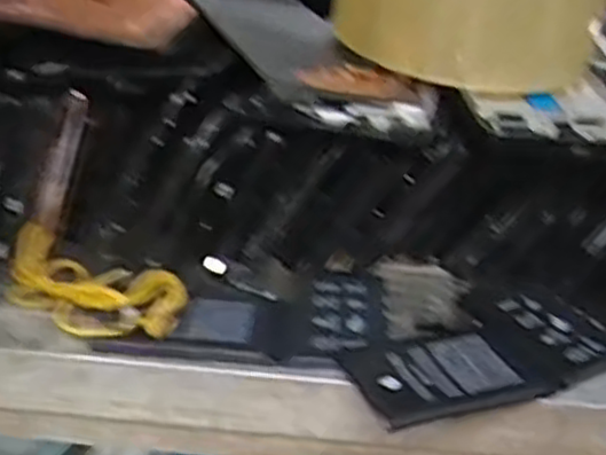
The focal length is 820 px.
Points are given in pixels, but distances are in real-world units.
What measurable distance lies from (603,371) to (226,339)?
0.133 m

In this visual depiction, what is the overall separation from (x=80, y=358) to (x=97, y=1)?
155 millimetres

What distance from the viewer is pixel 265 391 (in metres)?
0.286

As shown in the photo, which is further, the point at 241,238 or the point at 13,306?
the point at 241,238

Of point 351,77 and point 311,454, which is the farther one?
point 351,77

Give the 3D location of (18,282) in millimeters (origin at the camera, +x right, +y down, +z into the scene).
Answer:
(-110, 21, 322)

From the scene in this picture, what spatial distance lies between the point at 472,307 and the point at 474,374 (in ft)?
0.160

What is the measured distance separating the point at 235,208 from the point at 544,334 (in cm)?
13.0

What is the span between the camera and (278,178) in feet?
1.063

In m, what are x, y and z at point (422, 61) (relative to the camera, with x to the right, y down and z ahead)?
(0.048, -0.067, 0.331)

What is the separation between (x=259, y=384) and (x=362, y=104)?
0.111 m

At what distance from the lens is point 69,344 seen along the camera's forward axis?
0.289m

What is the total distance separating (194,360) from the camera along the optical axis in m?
0.286

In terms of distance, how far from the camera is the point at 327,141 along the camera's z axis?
12.08 inches

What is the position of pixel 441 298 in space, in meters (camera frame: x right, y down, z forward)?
(0.056, 0.029, 0.332)

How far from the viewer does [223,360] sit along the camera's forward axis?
286mm

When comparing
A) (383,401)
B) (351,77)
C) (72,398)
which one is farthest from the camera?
(351,77)

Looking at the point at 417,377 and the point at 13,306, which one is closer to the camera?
the point at 417,377

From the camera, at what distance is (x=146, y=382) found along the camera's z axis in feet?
0.946

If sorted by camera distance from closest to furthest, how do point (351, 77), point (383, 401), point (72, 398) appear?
point (383, 401) → point (72, 398) → point (351, 77)

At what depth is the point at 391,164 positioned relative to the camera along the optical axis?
12.18 inches

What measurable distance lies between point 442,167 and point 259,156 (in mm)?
72

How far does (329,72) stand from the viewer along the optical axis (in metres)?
0.329
